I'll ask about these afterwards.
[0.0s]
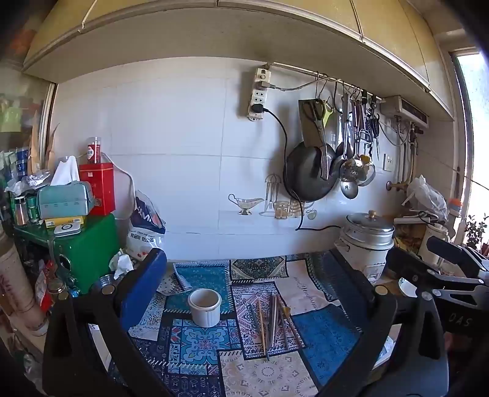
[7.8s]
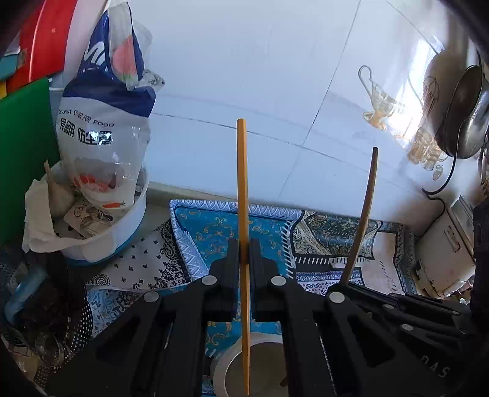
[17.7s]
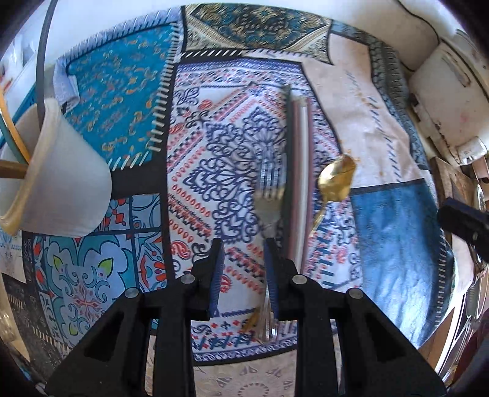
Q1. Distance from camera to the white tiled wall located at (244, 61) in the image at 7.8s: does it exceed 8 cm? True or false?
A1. true

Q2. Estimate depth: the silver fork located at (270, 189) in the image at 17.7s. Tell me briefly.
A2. It's 15.7 cm away.

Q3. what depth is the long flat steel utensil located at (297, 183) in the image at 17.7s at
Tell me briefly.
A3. Somewhere near 15.5 cm.

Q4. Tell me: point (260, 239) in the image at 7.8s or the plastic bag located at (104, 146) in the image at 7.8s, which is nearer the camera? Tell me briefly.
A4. The plastic bag located at (104, 146) in the image at 7.8s is in front.

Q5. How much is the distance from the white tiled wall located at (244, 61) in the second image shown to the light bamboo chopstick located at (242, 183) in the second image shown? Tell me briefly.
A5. It's about 16.5 cm.

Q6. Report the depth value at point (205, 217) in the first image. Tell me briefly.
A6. 68.8 cm from the camera.

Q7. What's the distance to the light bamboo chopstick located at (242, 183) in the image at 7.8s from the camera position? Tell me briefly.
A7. Roughly 13.1 cm.

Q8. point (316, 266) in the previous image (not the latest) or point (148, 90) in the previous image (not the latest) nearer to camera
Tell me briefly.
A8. Point (148, 90) in the previous image (not the latest) is nearer the lens.

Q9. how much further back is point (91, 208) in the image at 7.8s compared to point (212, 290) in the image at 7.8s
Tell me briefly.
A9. 11.7 cm, approximately.

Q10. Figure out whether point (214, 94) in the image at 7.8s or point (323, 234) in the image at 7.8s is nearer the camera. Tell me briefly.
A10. Point (214, 94) in the image at 7.8s is nearer the lens.

